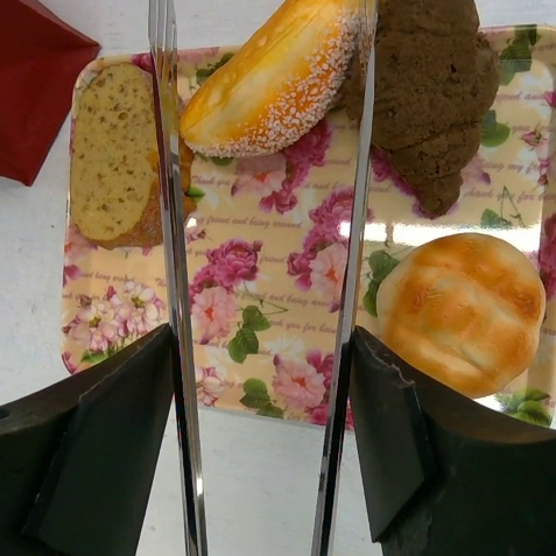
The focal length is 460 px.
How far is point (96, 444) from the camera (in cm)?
8.4
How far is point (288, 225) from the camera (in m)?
0.270
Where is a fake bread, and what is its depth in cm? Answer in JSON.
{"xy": [275, 76], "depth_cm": 20.9}
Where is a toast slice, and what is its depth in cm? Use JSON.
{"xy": [112, 153], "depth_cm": 28.0}
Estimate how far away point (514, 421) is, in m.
0.078
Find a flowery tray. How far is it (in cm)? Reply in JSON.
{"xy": [247, 268], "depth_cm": 27.8}
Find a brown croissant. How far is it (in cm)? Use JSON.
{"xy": [433, 82], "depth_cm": 20.1}
